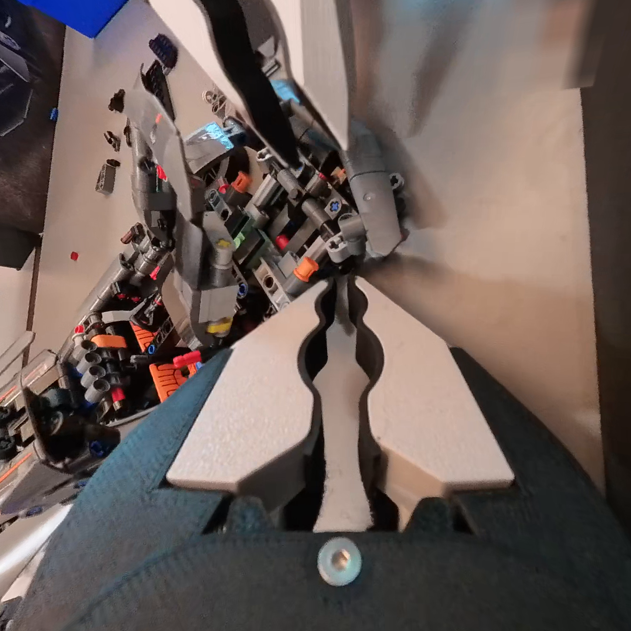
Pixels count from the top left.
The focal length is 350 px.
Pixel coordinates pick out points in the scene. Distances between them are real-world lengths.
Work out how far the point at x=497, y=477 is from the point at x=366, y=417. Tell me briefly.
2.7 cm or so.

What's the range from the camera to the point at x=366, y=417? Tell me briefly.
Around 7.5 cm.

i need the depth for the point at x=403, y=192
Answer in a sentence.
Its depth is about 14.8 cm.

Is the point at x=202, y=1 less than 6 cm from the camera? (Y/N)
N

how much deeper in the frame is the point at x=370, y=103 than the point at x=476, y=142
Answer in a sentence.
I'd say 3.3 cm.

